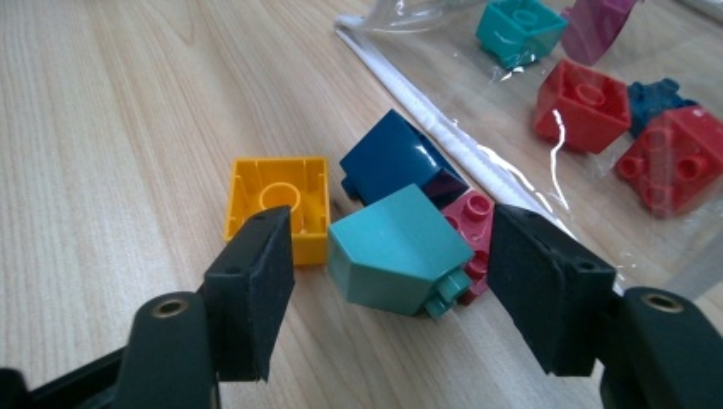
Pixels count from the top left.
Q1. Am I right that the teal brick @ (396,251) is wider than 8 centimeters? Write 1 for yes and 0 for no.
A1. 0

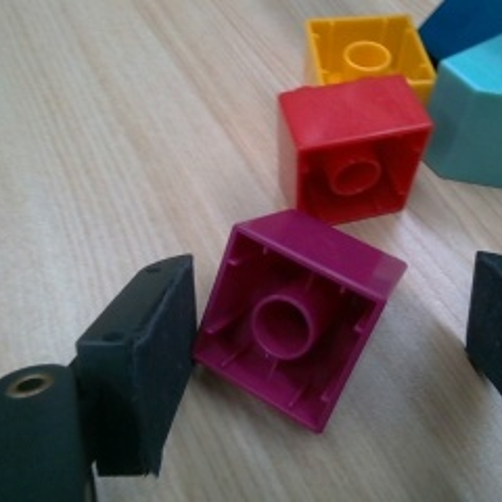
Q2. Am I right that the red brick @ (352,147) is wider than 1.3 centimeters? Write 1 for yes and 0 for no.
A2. 1

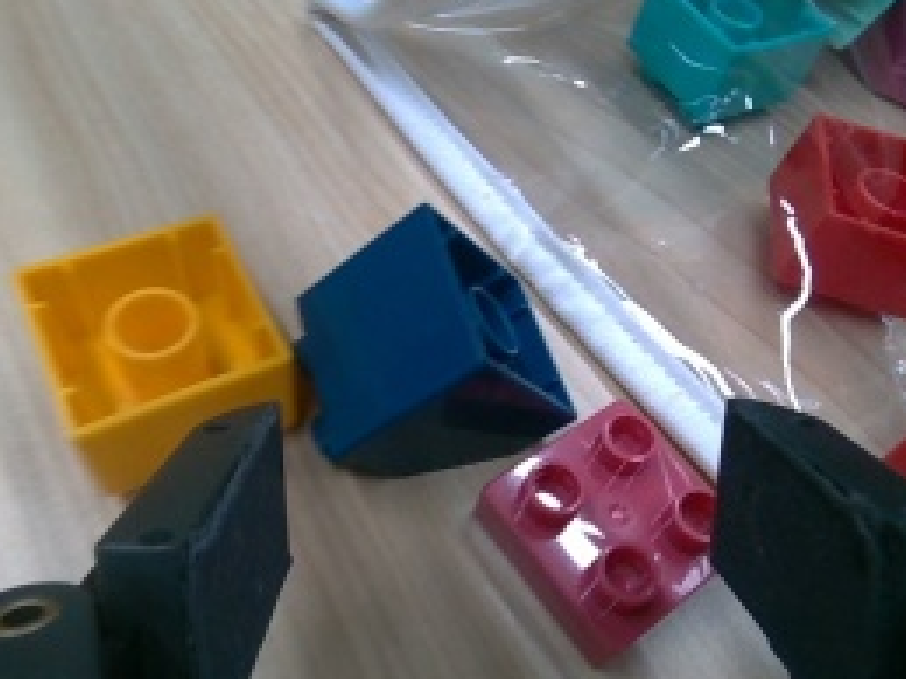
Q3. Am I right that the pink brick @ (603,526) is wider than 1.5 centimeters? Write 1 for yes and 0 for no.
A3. 1

